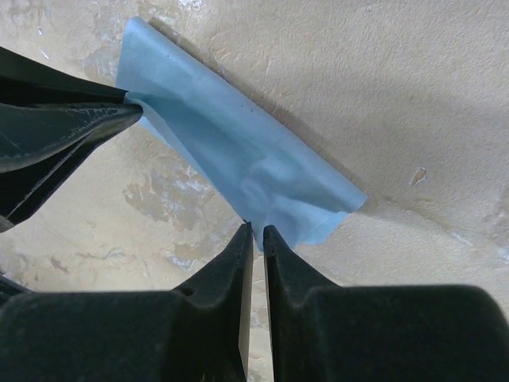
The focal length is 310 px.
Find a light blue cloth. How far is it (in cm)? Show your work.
Pixel: (274, 181)
Endpoints: (120, 61), (329, 234)
Span in the image = sqrt((329 - 120)^2 + (234 - 61)^2) = 271 px
Actual span ≈ 14.2 cm
Depth = focal length * actual span / span in the image = 310 * 14.2 / 271 = 16.2 cm
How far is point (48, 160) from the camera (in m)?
0.125
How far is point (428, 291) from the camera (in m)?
0.034
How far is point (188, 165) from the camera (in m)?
0.186
